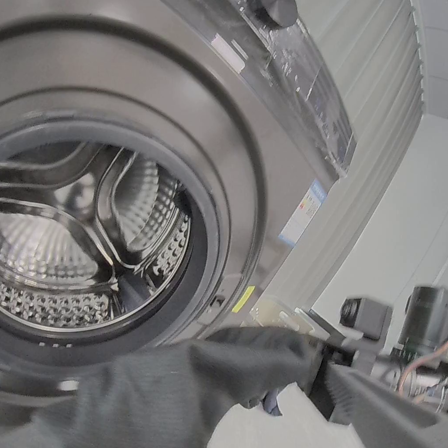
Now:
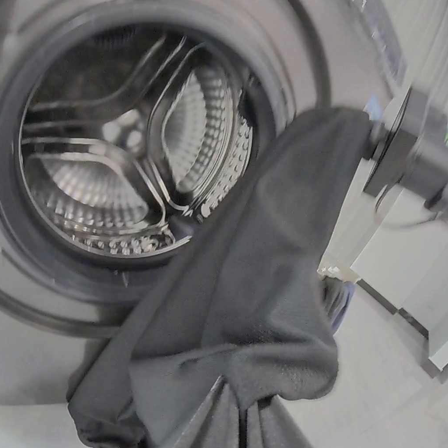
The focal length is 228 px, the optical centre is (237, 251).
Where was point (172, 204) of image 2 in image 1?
[122, 263]
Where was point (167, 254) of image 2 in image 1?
[113, 327]
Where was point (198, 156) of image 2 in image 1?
[148, 220]
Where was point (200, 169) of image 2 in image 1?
[149, 232]
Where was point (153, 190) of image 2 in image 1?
[102, 250]
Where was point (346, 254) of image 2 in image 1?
[306, 295]
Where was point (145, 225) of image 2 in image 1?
[95, 282]
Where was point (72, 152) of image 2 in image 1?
[21, 212]
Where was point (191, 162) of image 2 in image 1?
[140, 225]
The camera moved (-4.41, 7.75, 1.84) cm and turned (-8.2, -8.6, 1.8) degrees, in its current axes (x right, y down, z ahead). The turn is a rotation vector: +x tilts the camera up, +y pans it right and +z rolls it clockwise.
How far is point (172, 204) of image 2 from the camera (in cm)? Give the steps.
Match in image 1: (122, 263)
Lens distortion: too large to triangulate
Estimated depth: about 54.8 cm
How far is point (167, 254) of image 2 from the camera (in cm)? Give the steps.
Match in image 1: (113, 327)
Lens distortion: too large to triangulate
Estimated depth: about 34.9 cm
